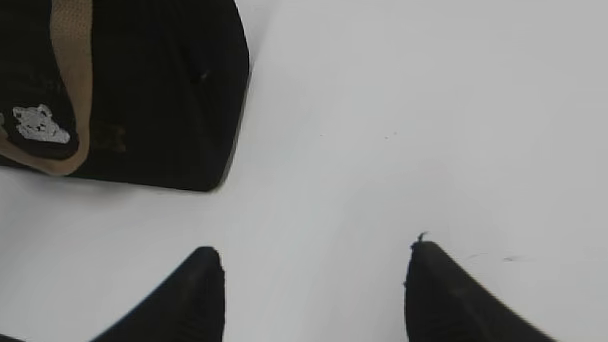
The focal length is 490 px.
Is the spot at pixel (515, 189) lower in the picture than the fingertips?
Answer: No.
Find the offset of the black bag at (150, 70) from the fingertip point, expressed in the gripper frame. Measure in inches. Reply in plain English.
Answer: 4.4 in to the left, 0.1 in up and 9.7 in forward, relative to the hand.
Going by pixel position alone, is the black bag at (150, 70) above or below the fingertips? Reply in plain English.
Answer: In the camera image, the black bag at (150, 70) is above the fingertips.
